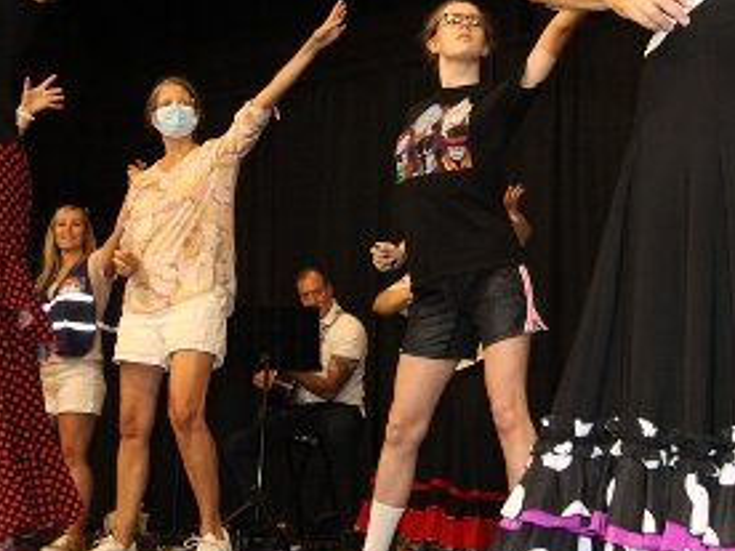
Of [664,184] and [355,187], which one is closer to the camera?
[664,184]

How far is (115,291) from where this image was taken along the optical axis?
28.5 ft

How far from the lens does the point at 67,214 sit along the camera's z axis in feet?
21.1

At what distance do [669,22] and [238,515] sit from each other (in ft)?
19.2

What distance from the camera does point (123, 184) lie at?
456 inches

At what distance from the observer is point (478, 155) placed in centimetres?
412

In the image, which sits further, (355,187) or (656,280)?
(355,187)

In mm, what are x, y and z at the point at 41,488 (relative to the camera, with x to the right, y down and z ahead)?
(-687, 445, 3042)

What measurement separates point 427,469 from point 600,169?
2.23 meters

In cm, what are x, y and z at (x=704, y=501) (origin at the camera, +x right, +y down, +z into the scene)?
(45, 30, 186)

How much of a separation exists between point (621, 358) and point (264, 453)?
5.54m

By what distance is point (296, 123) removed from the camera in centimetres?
1051

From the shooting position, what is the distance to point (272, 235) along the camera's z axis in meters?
10.6

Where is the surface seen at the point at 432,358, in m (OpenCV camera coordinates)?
(0.20, 0.24, 4.18)

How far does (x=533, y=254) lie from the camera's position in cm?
872

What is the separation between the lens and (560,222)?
28.2ft

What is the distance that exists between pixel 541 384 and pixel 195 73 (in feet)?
14.4

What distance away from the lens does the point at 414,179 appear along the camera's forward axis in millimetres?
4286

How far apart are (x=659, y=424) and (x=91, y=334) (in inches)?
181

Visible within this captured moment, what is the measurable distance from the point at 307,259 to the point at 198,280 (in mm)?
5427
